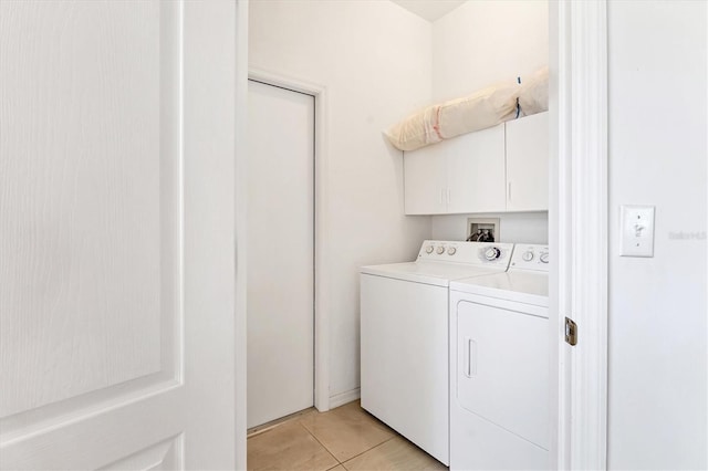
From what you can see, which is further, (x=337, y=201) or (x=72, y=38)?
(x=337, y=201)

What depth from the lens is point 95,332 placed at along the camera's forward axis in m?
0.57

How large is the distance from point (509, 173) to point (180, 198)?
6.04ft

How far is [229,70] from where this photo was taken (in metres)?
0.75

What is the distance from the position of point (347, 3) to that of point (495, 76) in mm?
1122

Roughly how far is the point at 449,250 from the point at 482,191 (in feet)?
1.56

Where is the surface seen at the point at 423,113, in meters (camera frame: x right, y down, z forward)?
(0.46, -0.81, 2.30)

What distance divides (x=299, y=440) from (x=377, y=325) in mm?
781

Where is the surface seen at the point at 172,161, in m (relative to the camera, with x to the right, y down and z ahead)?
(-0.35, -0.14, 0.66)

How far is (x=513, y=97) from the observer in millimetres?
1867

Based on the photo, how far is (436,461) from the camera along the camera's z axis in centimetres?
179

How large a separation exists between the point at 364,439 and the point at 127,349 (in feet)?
5.66

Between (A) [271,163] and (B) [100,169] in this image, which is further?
(A) [271,163]

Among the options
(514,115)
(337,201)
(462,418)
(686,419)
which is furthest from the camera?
(337,201)

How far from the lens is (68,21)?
0.53 meters

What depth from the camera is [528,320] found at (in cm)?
139

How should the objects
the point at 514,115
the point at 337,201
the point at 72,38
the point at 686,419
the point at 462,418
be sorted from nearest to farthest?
the point at 72,38
the point at 686,419
the point at 462,418
the point at 514,115
the point at 337,201

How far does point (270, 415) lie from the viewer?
2148mm

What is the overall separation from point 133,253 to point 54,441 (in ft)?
0.99

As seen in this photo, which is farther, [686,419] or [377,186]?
[377,186]

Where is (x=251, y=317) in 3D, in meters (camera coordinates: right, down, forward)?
(-0.61, 0.49, 2.07)

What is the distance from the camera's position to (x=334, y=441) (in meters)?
1.95

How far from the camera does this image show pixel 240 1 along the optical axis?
79 centimetres
